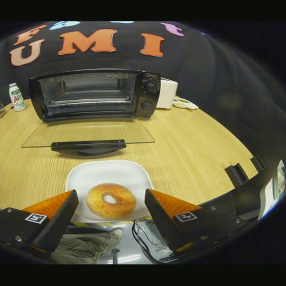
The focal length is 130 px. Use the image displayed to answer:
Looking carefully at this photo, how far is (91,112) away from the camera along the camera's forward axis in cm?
34.4

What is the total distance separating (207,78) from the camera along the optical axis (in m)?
0.898

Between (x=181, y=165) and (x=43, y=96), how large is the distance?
1.342 feet

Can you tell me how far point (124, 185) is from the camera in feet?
0.660

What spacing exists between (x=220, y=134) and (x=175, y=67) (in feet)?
2.258

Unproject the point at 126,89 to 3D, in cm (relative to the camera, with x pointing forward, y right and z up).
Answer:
(40.9, -4.7, 20.8)

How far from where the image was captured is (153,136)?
0.339 m

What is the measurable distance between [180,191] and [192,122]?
341 mm

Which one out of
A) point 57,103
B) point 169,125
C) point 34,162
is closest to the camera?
point 34,162

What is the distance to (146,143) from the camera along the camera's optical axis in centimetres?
30.9

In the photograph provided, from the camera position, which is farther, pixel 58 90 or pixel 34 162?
pixel 58 90

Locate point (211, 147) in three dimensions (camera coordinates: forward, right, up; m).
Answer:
(0.354, 0.209, -0.010)

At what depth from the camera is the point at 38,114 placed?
288 millimetres

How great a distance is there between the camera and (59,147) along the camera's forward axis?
8.03 inches

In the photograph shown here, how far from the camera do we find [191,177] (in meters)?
0.245

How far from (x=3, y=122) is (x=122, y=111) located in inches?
20.46

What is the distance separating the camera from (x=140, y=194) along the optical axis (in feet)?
0.632

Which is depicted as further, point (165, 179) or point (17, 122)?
point (17, 122)

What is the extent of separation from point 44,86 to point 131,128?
29.5 centimetres

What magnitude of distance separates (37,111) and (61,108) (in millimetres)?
75

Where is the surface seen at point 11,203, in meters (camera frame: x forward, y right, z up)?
(0.105, -0.210, -0.119)

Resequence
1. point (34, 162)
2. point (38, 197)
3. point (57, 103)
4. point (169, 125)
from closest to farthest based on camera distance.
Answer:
point (38, 197)
point (34, 162)
point (57, 103)
point (169, 125)
